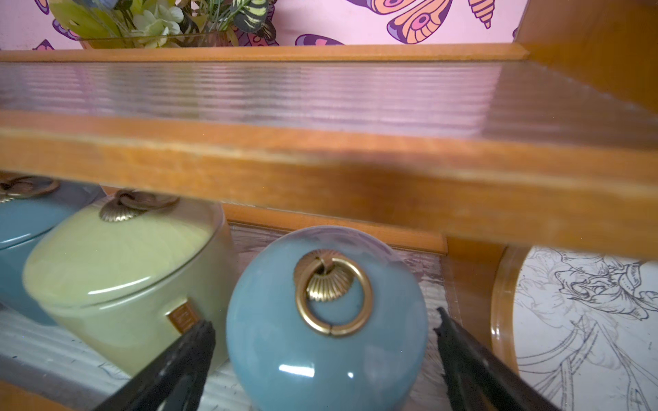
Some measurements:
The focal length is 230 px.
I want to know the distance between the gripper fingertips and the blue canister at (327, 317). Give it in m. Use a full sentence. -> Measured from the fingertips, the blue canister at (327, 317) is 0.023m away.
